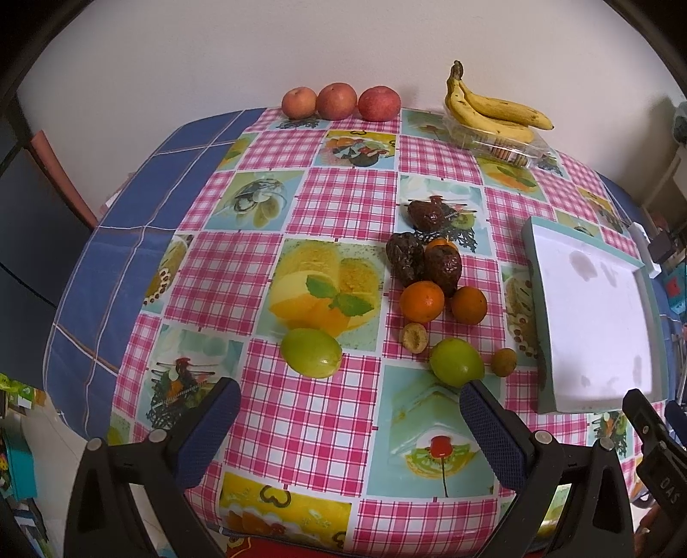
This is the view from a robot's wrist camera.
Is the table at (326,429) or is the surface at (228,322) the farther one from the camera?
the surface at (228,322)
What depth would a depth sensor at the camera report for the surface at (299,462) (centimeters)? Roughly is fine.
18 centimeters
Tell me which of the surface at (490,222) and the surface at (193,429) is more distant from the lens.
the surface at (490,222)
